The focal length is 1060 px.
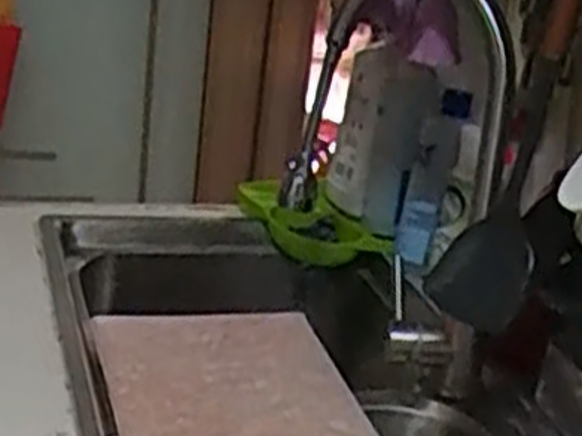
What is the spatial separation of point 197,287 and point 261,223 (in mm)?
110

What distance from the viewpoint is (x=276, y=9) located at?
2.192m

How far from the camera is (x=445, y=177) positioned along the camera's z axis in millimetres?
1142

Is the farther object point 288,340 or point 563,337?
point 288,340

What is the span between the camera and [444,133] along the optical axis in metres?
1.124

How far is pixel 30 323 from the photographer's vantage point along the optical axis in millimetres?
1523

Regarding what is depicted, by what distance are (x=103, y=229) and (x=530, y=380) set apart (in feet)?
1.915

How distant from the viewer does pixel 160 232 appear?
4.233 ft

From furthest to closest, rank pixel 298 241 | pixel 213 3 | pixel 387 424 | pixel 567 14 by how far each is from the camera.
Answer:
pixel 213 3
pixel 298 241
pixel 387 424
pixel 567 14

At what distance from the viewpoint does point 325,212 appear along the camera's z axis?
4.341ft

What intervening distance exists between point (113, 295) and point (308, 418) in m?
0.444

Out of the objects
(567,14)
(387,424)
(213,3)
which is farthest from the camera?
(213,3)

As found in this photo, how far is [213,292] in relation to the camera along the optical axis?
128.8 centimetres

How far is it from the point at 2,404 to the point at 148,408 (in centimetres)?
84.3

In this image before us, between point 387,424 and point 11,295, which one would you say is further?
point 11,295

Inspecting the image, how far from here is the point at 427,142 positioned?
3.723 feet

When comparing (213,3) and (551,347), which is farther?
(213,3)

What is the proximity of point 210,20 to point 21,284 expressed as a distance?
89.7cm

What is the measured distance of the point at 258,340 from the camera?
994 millimetres

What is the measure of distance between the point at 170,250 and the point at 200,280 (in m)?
0.051

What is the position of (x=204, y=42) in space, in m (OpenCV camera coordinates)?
(-0.178, -0.362, 2.197)

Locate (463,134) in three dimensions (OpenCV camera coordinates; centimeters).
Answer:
(18.3, -8.8, 111.5)

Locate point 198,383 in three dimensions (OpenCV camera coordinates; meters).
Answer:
(-0.080, 0.143, 0.912)
